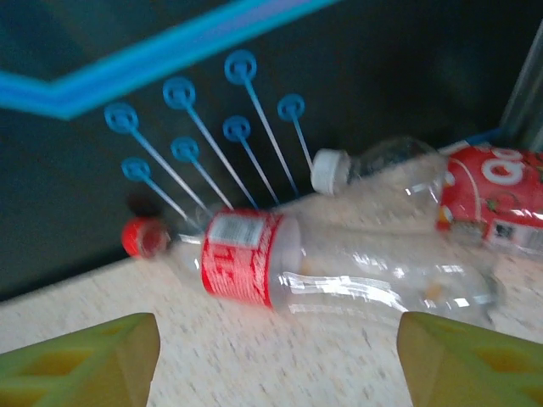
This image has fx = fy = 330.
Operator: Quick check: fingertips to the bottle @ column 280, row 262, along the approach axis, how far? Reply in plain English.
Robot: The approach depth from the fingertips to the bottle @ column 280, row 262 is about 3.4 in.
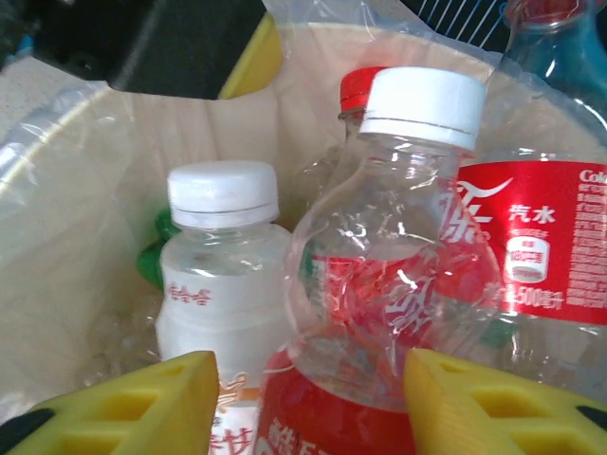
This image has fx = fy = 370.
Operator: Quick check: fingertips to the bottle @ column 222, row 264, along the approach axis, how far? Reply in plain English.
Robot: The approach depth from the fingertips to the bottle @ column 222, row 264 is about 2.0 in.
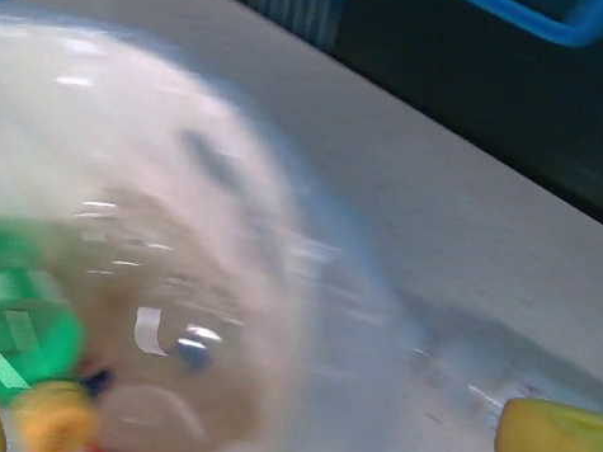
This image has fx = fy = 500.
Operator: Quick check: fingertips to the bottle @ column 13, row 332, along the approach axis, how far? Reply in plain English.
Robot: The approach depth from the fingertips to the bottle @ column 13, row 332 is about 5.1 in.
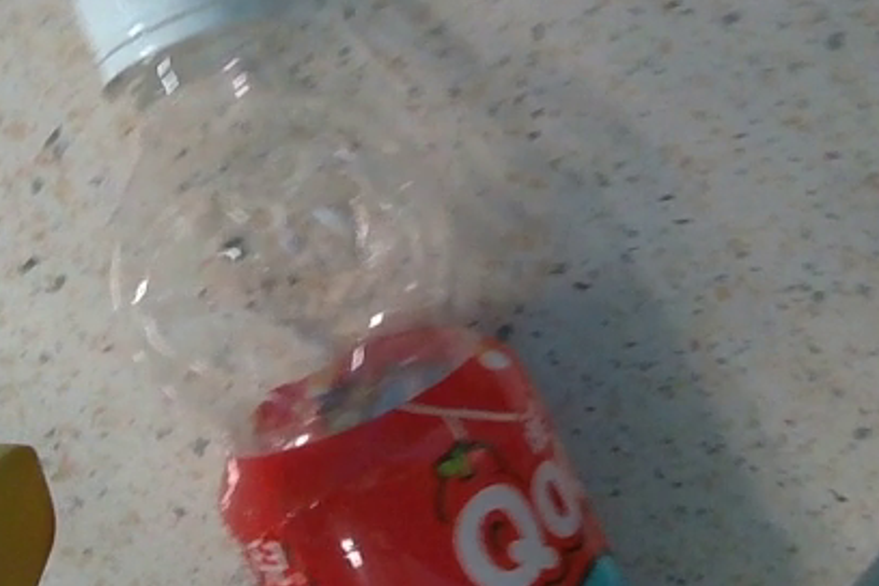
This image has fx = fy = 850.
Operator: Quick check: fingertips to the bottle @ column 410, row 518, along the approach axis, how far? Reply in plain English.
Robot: The approach depth from the fingertips to the bottle @ column 410, row 518 is about 1.3 in.
